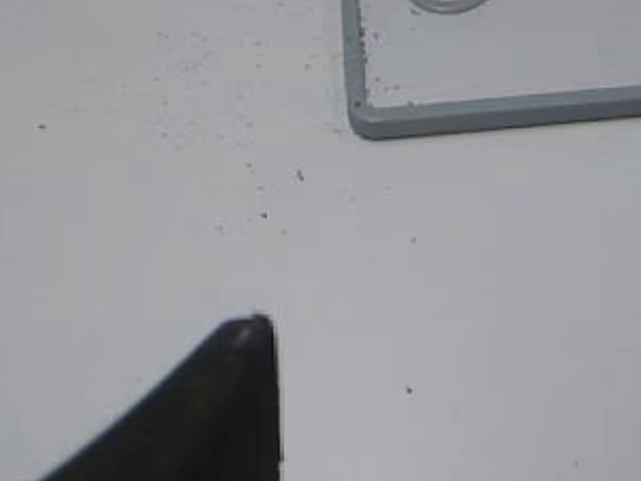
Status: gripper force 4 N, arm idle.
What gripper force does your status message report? The status message reports a gripper force of 4 N.
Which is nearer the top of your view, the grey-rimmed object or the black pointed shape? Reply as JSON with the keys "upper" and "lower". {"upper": "grey-rimmed object", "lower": "black pointed shape"}
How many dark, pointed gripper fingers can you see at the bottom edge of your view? One
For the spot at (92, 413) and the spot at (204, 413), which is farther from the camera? the spot at (92, 413)
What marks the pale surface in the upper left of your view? It is scattered with small dark specks.
